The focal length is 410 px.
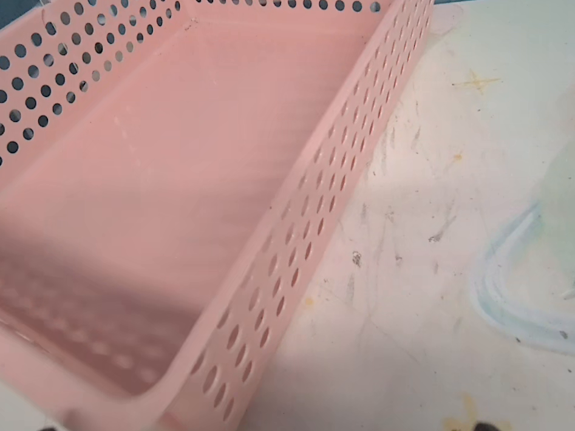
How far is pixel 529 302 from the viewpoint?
0.193 m

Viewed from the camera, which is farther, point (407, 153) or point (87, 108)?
point (87, 108)

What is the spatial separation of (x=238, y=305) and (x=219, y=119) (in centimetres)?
19.7

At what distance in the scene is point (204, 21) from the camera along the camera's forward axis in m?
0.378

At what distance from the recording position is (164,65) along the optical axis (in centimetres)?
34.8

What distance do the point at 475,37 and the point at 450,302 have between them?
22.4 centimetres

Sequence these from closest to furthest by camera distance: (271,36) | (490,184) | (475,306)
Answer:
(475,306)
(490,184)
(271,36)

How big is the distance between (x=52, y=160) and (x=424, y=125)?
0.856 ft

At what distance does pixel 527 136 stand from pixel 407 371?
0.531 ft

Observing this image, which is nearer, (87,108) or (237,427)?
(237,427)

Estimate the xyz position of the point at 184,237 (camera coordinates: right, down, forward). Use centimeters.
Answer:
(-6.0, 1.2, 23.1)

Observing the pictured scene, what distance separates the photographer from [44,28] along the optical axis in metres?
0.274

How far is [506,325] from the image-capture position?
0.188 metres

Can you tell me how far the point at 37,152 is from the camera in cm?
28.5

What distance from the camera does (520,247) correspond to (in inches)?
8.31

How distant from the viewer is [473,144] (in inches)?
10.09

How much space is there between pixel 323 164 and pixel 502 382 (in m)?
0.111

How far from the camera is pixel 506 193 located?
0.761 feet

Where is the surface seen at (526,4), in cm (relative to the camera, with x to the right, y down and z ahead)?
(19.9, -16.5, 34.9)

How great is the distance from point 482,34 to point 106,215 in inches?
12.17

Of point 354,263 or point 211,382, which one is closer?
point 211,382

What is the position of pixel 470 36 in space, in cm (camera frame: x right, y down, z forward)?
(14.3, -13.2, 32.8)

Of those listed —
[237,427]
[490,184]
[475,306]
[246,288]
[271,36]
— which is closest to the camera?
[246,288]
